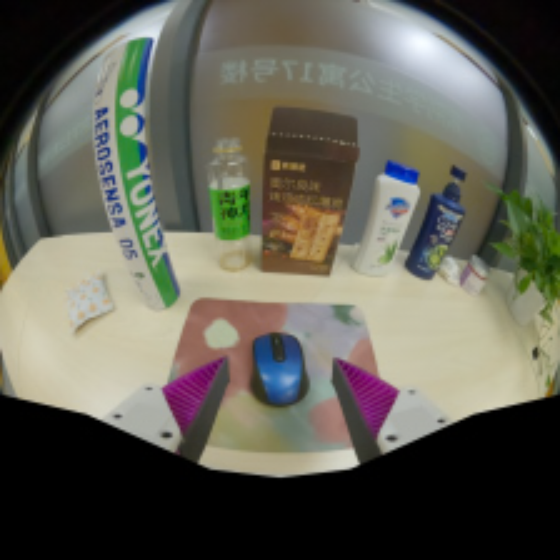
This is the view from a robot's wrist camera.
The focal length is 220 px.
1. Before the grasp: does the blue mouse at (278, 371) fit within a 9cm grip aperture? Return a boolean.
true
2. Give me the range from the camera to the brown box at (311, 191).
27.0cm
3. closer one? the blue mouse at (278, 371) / the blue bottle at (441, 221)
the blue mouse
4. Next, the distance between the blue bottle at (441, 221) and the white bottle at (391, 216).
11.2cm
